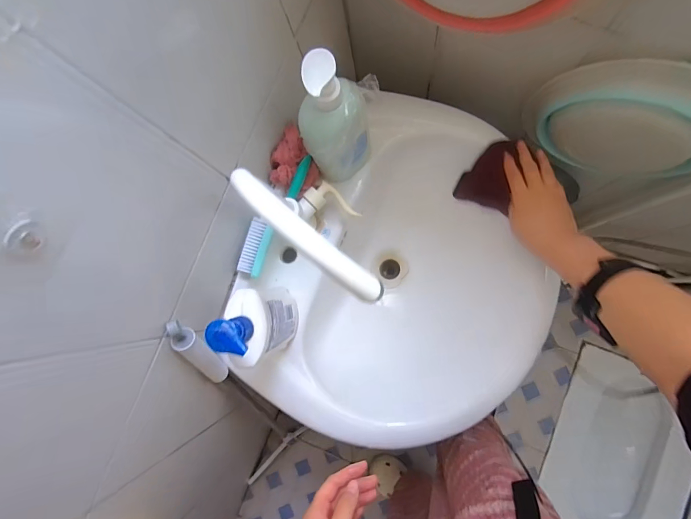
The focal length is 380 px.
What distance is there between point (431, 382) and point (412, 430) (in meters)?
0.080

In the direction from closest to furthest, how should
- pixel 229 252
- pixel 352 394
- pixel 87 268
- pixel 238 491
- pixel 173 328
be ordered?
1. pixel 87 268
2. pixel 173 328
3. pixel 229 252
4. pixel 352 394
5. pixel 238 491

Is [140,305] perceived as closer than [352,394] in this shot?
Yes

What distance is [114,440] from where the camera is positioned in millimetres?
434

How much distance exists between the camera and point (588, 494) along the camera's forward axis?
101.9cm

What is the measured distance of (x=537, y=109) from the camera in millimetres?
581

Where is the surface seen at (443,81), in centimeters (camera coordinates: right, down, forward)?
(17.2, -30.8, 63.7)

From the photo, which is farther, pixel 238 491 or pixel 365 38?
pixel 238 491

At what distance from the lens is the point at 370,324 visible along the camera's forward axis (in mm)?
637

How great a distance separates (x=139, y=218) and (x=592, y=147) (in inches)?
25.38

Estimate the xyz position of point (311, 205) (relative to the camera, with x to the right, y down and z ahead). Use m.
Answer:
(-0.045, -0.076, 0.527)

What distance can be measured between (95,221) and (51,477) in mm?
260

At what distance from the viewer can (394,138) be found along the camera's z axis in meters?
0.616

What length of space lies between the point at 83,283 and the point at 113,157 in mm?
105

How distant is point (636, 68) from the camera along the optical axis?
1.440ft

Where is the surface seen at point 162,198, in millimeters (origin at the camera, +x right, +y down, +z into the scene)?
(-172, -58, 366)

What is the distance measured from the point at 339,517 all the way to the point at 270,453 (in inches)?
33.81

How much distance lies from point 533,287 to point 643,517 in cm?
89.5

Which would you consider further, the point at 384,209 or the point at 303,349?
the point at 384,209

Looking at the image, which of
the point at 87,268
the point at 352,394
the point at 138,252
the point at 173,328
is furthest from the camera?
the point at 352,394

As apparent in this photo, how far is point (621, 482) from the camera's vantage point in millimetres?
982

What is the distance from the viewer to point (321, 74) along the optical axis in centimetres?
37.8

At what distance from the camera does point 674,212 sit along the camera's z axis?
66.8 centimetres
